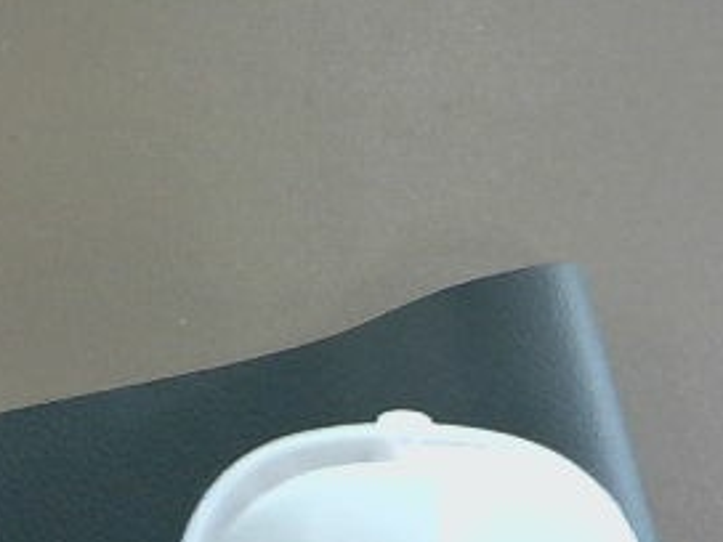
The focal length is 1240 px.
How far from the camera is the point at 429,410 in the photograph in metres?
0.257

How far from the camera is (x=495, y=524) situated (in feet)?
0.452

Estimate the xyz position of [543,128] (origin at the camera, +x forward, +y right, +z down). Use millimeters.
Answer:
(301, 44, -35)

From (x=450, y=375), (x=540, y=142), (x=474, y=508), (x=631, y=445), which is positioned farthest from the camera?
(x=540, y=142)

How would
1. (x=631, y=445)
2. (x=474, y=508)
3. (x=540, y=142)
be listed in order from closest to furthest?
(x=474, y=508), (x=631, y=445), (x=540, y=142)

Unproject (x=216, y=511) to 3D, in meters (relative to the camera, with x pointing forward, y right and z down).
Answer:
(0.155, -0.018, 0.029)

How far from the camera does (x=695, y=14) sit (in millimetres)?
319

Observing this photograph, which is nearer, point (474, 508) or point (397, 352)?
point (474, 508)

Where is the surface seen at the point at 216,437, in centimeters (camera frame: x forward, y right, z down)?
(26.2, -3.0, 3.4)

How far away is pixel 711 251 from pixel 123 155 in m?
0.140

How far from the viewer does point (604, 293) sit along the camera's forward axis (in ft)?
0.952

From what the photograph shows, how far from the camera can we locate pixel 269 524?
0.460 ft

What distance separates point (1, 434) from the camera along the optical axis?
25.6 cm

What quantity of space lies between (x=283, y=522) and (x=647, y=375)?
16.3 centimetres

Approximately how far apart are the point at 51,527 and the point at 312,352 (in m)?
0.064

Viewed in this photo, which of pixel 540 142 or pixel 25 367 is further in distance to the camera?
pixel 540 142

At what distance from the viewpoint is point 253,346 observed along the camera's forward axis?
272 mm

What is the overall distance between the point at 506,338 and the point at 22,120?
11.9cm

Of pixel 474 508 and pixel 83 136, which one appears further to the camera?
pixel 83 136

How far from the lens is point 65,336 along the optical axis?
265 mm

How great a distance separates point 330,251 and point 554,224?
0.177ft

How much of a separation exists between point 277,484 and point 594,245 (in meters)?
0.162

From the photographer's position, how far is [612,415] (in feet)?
0.871
